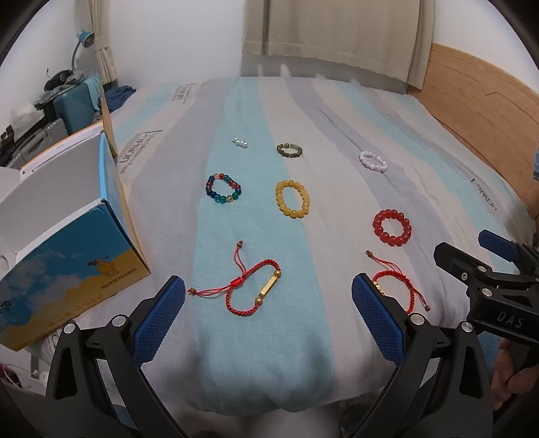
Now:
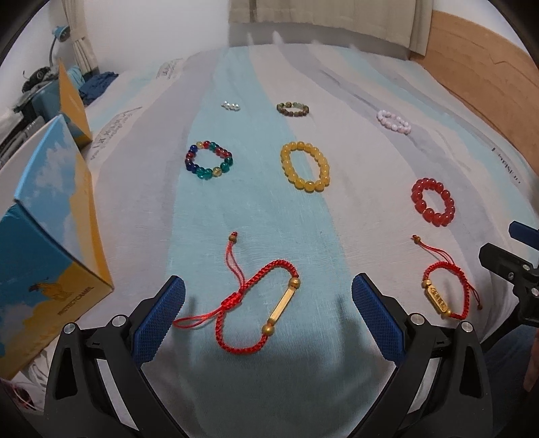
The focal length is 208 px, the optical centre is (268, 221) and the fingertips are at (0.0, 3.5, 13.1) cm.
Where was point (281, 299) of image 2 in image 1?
[268, 282]
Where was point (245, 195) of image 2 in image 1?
[248, 217]
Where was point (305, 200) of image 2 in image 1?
[289, 223]
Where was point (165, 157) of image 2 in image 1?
[189, 183]
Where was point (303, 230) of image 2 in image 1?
[286, 243]
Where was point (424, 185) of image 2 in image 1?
[386, 215]
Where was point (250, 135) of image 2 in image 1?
[254, 171]
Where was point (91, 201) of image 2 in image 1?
[127, 209]
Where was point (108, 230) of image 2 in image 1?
[145, 233]
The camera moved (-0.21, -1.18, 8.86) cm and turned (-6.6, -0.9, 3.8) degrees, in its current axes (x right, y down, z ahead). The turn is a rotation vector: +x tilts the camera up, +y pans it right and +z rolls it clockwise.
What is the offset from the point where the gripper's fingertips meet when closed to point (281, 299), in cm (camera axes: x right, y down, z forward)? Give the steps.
Same point in image 1: (268, 282)
Lens distortion: small
Corrected for the turn = (268, 282) rotated by (6.6, 0.9, -3.8) degrees = (274, 257)
Shift in y = 257 - 299 = -42 px
Pixels from centre = 257 - 221 = 36 px
Depth = (focal length × move down - pixels from centre × move ahead) / shift = (208 × (-1.18) - 36 × 8.86) / (-42) = (-245.44 - 318.96) / (-42) = -564.4 / (-42) = 13.4 cm
Right of the camera ≈ 0.9 cm
Down from the camera ≈ 5.3 cm
From the fingertips = (right, down, depth) - fingertips = (0.9, 5.3, 13.4) - (0.0, 3.5, 13.1) = (0.9, 1.8, 0.3) cm
Between the fingers? no
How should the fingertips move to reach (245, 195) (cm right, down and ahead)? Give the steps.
Same point in image 1: (248, 217)
Lens distortion: small
Corrected for the turn = (248, 217) rotated by (6.6, 0.9, -3.8) degrees = (250, 194)
Shift in x = 250 - 245 = 5 px, too small to triangulate
Estimated depth ≈ 19.4 cm
Right of the camera = (x - centre x) × depth / focal length = (245 - 268) × 19.4 / 208 = -2.1 cm
Down from the camera = (y - centre y) × depth / focal length = (195 - 221) × 19.4 / 208 = -2.4 cm
From the fingertips = (right, down, depth) - fingertips = (-2.1, -2.4, 19.4) - (0.0, 3.5, 13.1) = (-2.1, -5.9, 6.3) cm
Between the fingers? no
